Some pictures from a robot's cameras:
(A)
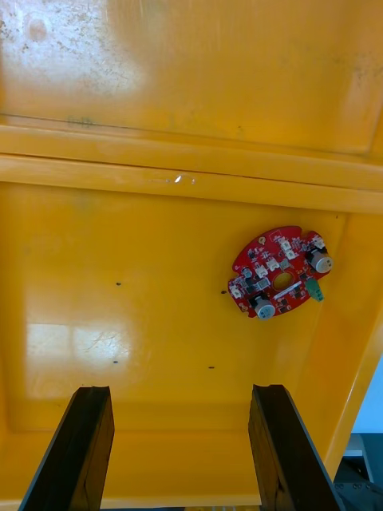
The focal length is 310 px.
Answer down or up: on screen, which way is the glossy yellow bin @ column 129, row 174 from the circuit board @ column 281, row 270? up
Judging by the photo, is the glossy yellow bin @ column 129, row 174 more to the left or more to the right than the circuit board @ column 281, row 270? left
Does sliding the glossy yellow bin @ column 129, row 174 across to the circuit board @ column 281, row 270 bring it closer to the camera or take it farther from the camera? farther
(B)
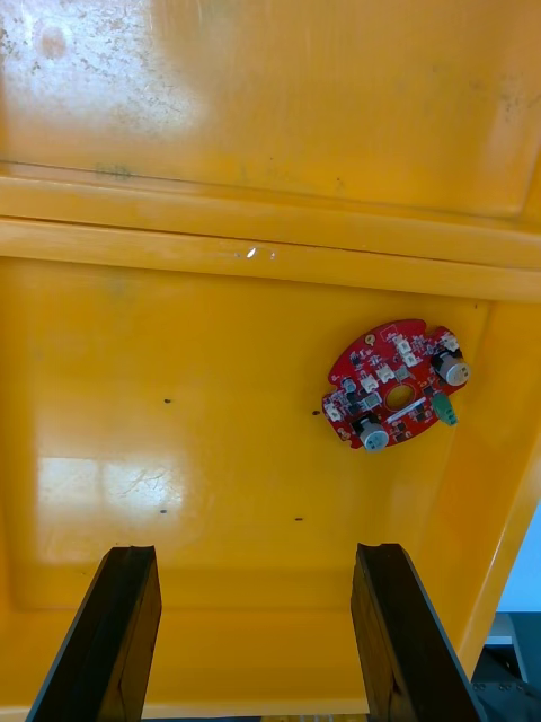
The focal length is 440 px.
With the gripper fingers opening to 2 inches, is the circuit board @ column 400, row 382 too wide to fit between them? yes
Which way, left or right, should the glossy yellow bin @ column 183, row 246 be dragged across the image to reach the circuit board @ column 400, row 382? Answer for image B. right
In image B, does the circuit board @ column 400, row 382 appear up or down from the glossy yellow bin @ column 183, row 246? down
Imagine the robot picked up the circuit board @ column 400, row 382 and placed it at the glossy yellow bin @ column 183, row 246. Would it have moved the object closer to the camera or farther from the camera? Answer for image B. closer
